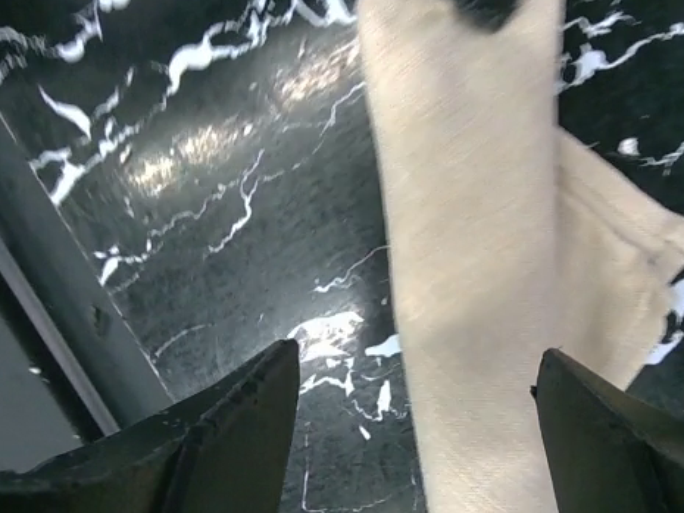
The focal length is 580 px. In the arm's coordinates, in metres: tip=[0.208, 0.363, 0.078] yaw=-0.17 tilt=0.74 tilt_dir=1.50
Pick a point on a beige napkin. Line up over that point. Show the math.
Beige napkin: at (527, 250)
Where the gripper would land: (423, 330)
Error right in the picture ≈ 0.033 m
Error up in the picture ≈ 0.026 m
Picture right, in the arm's axes = (cos(yaw), sin(yaw)) = (cos(-0.17), sin(-0.17)) = (0.986, -0.169)
Picture up, in the arm's axes = (-sin(yaw), cos(yaw)) = (0.169, 0.986)
Move = error right · picture right + error up · picture up = 0.033 · (0.986, -0.169) + 0.026 · (0.169, 0.986) = (0.037, 0.020) m
Goal = tip + move = (0.208, 0.363) + (0.037, 0.020) = (0.245, 0.383) m
Length of the move = √(0.037² + 0.020²) = 0.042 m
Lined up to begin with (within 0.02 m)? 0.042 ≥ 0.02, so no
